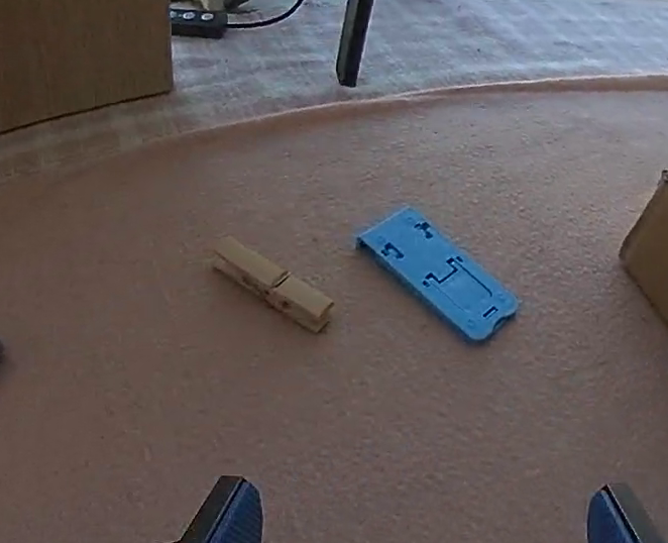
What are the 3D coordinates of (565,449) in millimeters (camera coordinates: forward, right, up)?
(237, 95, -74)

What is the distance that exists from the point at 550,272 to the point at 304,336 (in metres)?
0.132

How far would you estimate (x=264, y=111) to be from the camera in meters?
0.363

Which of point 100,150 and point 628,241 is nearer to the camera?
point 628,241

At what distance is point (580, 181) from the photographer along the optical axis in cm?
35.5

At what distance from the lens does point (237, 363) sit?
248mm

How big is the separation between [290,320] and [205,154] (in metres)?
0.117

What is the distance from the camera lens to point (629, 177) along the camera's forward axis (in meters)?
0.368

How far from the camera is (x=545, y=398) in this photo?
9.93 inches

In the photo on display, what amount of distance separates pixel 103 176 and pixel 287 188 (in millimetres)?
98

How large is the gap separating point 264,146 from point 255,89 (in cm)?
6.0

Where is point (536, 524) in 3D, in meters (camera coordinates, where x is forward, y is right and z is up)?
(0.215, 0.076, -0.097)

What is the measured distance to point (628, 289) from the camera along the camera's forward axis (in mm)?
301

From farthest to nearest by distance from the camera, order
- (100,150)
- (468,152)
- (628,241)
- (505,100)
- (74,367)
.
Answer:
1. (505,100)
2. (468,152)
3. (100,150)
4. (628,241)
5. (74,367)

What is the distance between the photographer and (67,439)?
0.218 m

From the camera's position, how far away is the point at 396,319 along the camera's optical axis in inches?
10.69

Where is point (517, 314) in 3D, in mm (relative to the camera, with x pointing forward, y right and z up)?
(281, 85, -20)

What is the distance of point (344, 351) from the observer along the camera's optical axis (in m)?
0.257

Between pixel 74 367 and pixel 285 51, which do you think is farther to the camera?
pixel 285 51

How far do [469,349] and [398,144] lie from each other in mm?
141

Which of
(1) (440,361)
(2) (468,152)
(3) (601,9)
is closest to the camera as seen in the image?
(1) (440,361)

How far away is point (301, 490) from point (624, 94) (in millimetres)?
397
